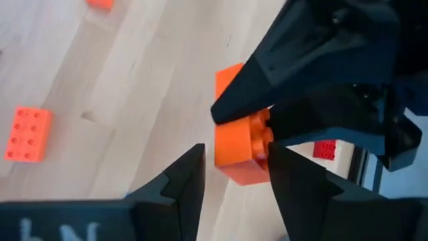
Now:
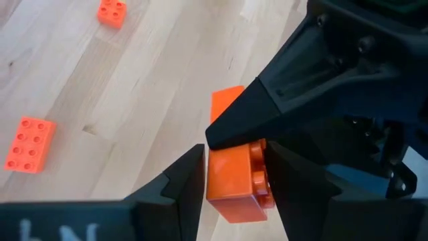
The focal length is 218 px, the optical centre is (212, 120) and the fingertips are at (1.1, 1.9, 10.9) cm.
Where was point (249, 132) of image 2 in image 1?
[248, 105]
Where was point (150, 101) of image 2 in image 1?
[148, 84]
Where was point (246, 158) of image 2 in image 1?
[247, 128]
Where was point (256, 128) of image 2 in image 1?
[254, 102]
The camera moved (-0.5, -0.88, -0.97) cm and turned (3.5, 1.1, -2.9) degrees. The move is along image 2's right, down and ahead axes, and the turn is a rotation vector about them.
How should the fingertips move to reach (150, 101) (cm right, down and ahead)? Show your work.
Match in image 1: (148, 84)
Lens distortion: small
With the camera's turn undone = (148, 84) rotated by (-3.5, -1.1, 2.9) degrees = (146, 94)
Shift in y = 94 - 101 = -7 px, too small to triangulate
Depth ≈ 33.1 cm
Right of the camera = (x - centre x) × depth / focal length = (150 - 212) × 33.1 / 218 = -9.4 cm
Down from the camera = (y - centre y) × depth / focal length = (101 - 120) × 33.1 / 218 = -2.9 cm
Offset = (right, down, depth) - fingertips = (-9.4, -2.9, 33.1) - (1.1, 1.9, 10.9) = (-10.5, -4.8, 22.2) cm
Between the fingers? no
